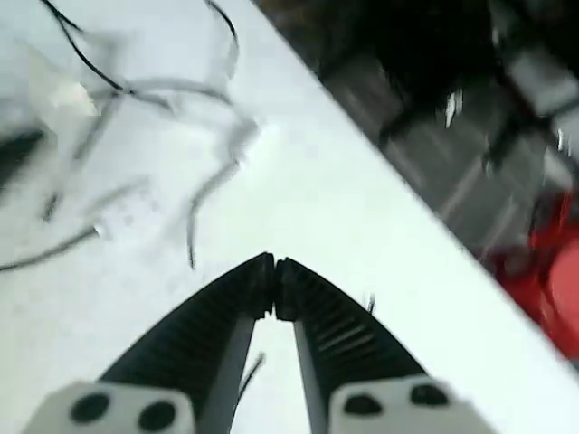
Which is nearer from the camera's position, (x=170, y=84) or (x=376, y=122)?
(x=170, y=84)

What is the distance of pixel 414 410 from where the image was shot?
74 mm

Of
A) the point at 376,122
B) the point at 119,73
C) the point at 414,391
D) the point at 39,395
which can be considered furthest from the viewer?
the point at 376,122

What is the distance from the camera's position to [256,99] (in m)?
0.47

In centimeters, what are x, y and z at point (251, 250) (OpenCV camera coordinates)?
(-3.2, 4.0, 40.5)

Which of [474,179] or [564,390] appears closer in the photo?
[564,390]

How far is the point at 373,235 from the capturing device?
1.550 feet

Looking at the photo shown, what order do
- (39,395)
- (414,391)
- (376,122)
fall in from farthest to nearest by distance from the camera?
1. (376,122)
2. (39,395)
3. (414,391)

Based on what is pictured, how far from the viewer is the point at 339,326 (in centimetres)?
9.9

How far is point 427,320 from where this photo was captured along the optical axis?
464 mm

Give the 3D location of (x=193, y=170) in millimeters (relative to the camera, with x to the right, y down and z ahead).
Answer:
(-92, -41, 415)

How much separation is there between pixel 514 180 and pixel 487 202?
0.23 metres

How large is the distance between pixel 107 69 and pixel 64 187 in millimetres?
138

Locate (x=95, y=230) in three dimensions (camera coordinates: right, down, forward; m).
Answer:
(-0.164, 0.017, 0.358)

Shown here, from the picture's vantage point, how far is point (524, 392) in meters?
0.49

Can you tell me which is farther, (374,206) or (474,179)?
(474,179)

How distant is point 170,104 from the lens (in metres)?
0.43

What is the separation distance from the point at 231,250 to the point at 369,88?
4.521 feet

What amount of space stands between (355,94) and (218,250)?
51.87 inches

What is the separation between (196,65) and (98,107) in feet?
0.40

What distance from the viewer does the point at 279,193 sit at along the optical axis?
43.9 cm

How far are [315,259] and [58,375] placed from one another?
0.24 metres

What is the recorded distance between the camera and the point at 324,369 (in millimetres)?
87
